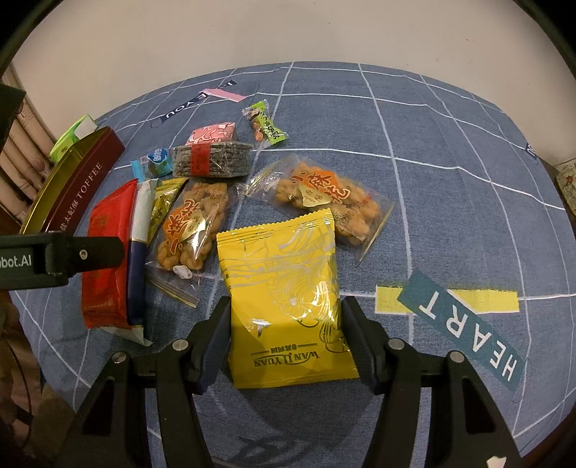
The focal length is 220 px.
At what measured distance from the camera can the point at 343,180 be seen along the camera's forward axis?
143mm

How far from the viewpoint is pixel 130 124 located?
0.998 ft

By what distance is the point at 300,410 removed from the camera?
0.10 m

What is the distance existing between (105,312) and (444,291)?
22.4 centimetres

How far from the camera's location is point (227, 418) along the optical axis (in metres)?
0.10

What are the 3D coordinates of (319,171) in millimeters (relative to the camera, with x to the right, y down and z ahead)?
(23, -51, 149)

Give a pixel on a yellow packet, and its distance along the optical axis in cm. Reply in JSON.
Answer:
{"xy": [284, 302], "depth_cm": 10.6}

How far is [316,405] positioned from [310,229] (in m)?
0.10

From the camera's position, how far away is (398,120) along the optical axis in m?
0.20

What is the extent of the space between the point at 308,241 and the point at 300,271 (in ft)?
0.06

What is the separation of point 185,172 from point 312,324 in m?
0.15

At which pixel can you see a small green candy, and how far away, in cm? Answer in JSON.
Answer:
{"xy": [266, 126], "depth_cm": 19.5}

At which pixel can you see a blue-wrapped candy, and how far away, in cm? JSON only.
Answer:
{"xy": [155, 164], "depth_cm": 18.4}

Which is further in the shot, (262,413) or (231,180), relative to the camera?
(231,180)

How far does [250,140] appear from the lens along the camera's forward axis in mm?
205

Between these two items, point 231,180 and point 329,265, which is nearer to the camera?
point 329,265

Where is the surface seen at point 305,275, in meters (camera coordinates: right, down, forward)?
(0.009, 0.016, 0.112)

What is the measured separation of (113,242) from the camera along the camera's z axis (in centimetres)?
10.2

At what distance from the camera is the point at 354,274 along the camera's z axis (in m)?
0.13

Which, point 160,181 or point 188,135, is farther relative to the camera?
point 188,135
